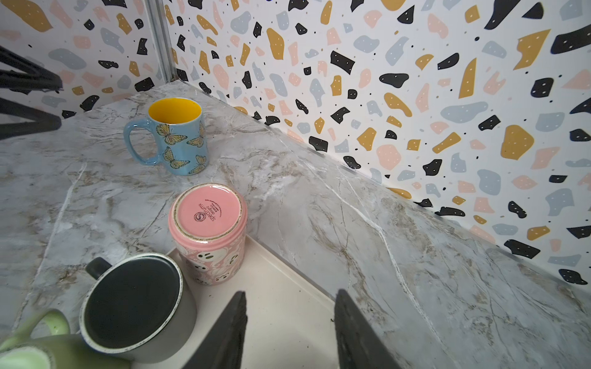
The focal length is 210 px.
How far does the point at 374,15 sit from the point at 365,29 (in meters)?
0.02

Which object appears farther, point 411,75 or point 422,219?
point 422,219

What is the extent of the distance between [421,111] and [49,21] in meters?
0.78

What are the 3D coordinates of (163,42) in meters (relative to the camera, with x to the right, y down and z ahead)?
(-0.372, -0.386, 0.607)

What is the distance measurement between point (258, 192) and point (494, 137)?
449 mm

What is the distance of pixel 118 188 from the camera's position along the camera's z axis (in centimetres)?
37.2

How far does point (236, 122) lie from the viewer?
1.849ft

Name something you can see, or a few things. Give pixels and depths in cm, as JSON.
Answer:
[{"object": "blue butterfly mug", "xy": [178, 140], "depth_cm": 35.1}, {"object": "pink mug", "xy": [208, 230], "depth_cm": 22.5}, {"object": "cream tray", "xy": [288, 287], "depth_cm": 31.2}]

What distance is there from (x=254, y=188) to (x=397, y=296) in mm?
310

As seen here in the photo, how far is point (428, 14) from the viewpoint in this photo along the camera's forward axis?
334mm

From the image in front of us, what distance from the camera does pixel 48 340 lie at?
16.1 centimetres

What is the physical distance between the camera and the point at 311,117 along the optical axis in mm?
536

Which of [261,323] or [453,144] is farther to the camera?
[453,144]

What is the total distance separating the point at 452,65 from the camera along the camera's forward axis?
352mm

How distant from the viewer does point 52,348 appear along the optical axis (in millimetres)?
156

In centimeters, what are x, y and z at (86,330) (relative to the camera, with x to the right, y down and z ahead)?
(-16.9, 11.4, 17.1)

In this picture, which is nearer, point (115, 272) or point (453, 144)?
point (115, 272)

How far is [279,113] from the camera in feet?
1.89
